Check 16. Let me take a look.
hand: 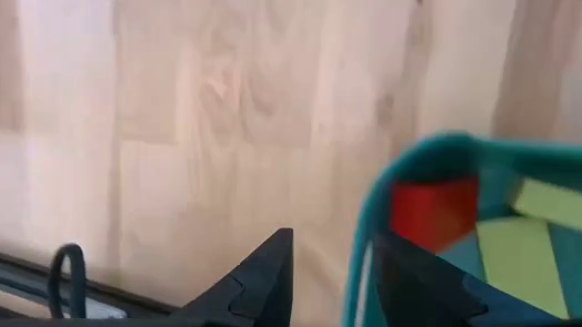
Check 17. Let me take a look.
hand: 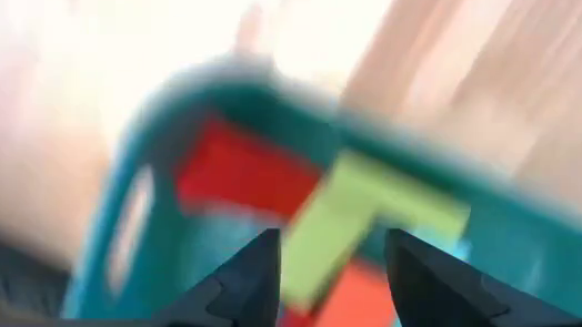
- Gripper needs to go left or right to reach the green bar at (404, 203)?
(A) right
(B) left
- A
